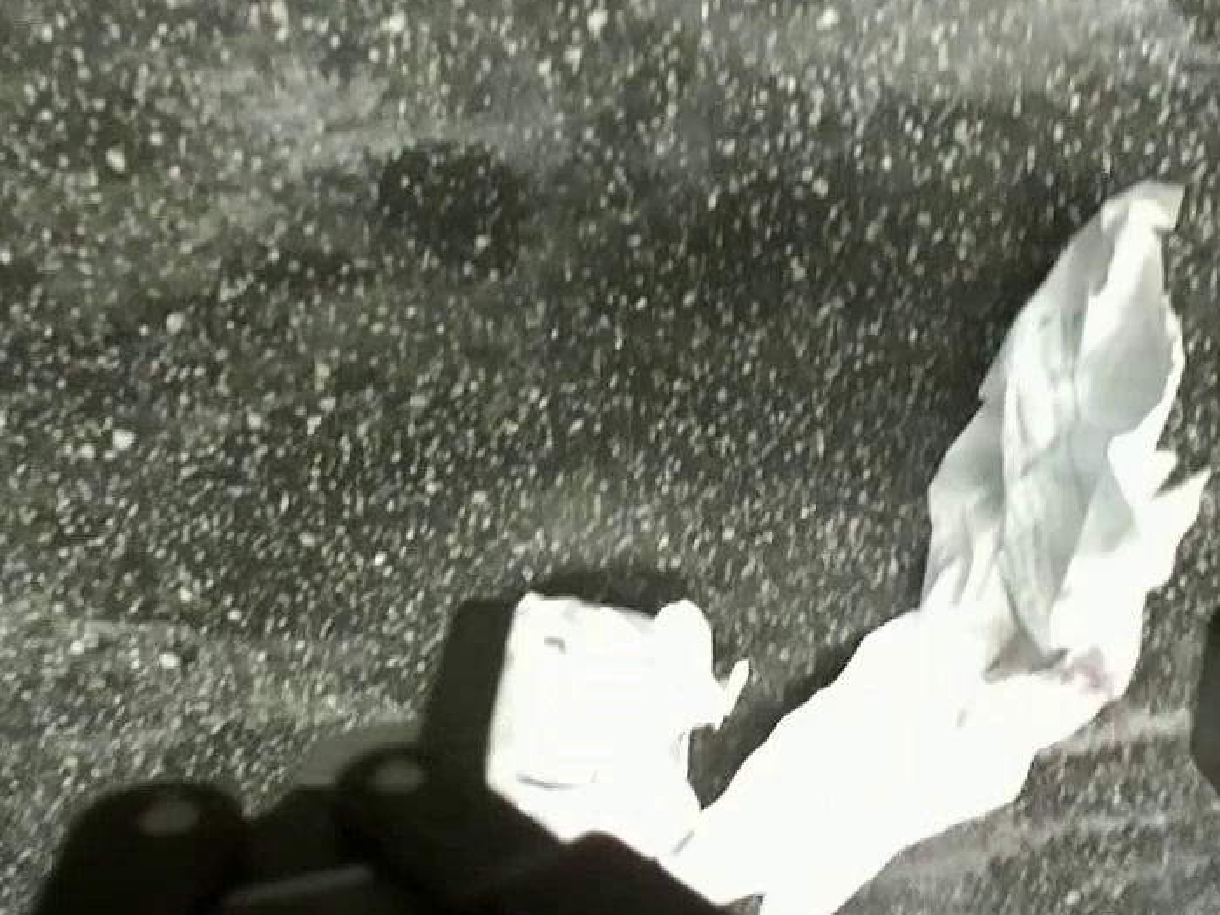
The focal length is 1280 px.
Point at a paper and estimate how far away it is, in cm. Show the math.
Position in the image: (982, 677)
Edges: (931, 536), (1133, 667)
Size in pixels = √((1133 − 931)² + (667 − 536)²) = 241 px
Actual size ≈ 6.1 cm
Distance = focal length × actual size ÷ size in pixels = 1280 × 6.1 ÷ 241 = 32.4 cm
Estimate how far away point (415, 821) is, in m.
0.108
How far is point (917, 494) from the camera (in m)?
0.345
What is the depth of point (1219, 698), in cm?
15.7
